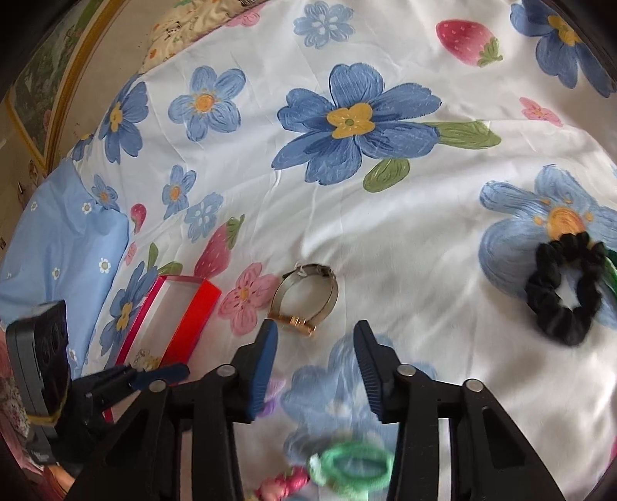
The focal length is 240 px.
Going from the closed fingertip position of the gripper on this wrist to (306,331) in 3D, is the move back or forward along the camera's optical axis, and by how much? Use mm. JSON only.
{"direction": "forward", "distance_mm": 46}

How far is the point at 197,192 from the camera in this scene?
18.02 inches

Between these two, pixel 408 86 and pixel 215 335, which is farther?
pixel 408 86

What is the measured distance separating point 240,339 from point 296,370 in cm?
7.4

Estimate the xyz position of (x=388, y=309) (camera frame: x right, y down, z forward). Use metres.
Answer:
(0.051, 0.031, 0.152)

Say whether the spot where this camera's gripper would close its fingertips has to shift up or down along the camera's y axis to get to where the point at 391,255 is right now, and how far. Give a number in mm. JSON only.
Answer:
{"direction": "up", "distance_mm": 43}

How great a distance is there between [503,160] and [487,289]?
6.22 inches

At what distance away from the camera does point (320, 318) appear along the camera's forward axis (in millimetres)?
175

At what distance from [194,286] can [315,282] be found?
0.20 metres

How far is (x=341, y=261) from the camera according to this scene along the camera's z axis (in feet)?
0.64

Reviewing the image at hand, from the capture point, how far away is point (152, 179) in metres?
0.49

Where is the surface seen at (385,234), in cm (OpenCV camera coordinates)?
(5.9, -2.5, 18.8)

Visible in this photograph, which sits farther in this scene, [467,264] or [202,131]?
[202,131]

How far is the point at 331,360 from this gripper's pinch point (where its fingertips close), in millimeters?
39

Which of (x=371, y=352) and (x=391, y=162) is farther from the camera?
(x=391, y=162)

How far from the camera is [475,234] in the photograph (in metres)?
0.14

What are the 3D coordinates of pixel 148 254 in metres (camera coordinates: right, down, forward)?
(-0.411, -0.024, 0.488)

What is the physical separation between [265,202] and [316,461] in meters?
0.30

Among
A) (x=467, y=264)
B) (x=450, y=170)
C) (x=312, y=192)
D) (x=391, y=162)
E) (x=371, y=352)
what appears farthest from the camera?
(x=312, y=192)

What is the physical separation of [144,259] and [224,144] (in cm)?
34.5

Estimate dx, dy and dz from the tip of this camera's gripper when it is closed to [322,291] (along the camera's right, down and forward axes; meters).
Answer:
(0.006, -0.014, 0.061)

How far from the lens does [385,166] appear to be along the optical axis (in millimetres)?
245

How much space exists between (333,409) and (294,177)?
0.949ft

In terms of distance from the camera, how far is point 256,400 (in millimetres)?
73

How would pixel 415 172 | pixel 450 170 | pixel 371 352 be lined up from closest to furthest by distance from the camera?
1. pixel 371 352
2. pixel 450 170
3. pixel 415 172

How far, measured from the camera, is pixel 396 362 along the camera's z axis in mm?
84

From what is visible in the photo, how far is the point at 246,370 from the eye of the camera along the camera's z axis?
7.9 cm
